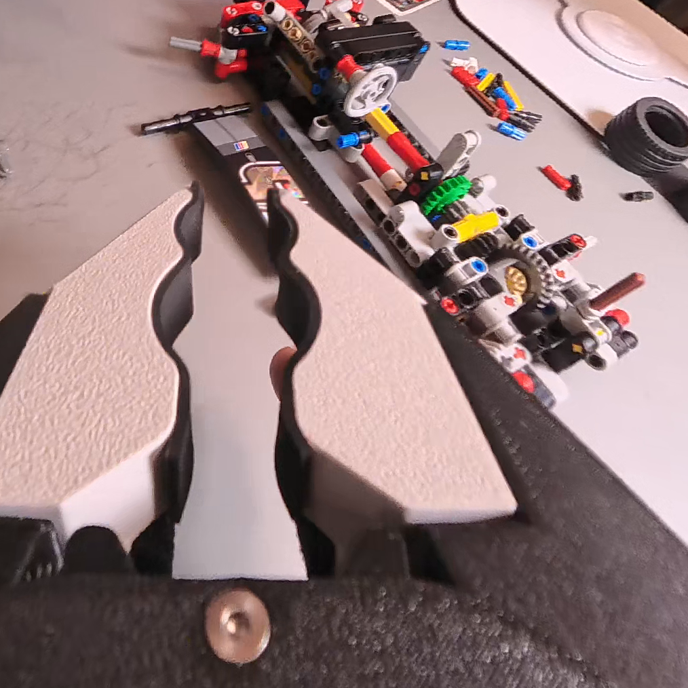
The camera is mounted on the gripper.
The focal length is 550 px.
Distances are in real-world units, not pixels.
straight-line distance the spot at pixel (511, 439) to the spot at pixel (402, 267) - 15 cm.
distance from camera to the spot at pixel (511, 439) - 8 cm.
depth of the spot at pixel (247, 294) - 20 cm.
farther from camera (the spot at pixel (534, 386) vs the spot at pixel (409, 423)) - The spot at pixel (534, 386).
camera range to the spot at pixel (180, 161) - 21 cm.
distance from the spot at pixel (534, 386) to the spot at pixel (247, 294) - 10 cm.
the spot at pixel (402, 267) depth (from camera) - 22 cm.
